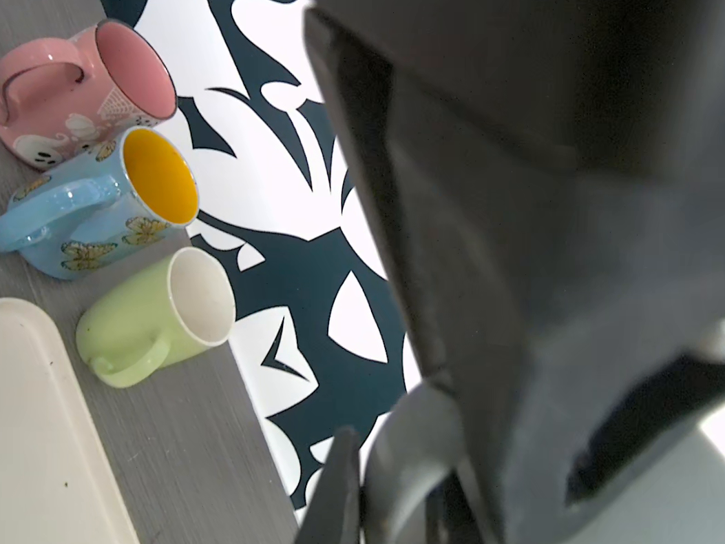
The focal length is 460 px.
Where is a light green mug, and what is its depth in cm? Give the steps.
Location: (164, 316)
Opposite edges: (133, 275), (177, 362)
Apparent span = √((177 − 133)² + (362 − 275)²) = 97 px
True span ≈ 7.4 cm
Distance = focal length × true span / apparent span = 460 × 7.4 / 97 = 35.1 cm
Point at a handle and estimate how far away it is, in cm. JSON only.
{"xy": [18, 229], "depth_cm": 30.9}
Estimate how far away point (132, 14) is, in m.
0.625
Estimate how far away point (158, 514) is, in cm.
39.7
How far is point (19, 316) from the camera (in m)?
0.342
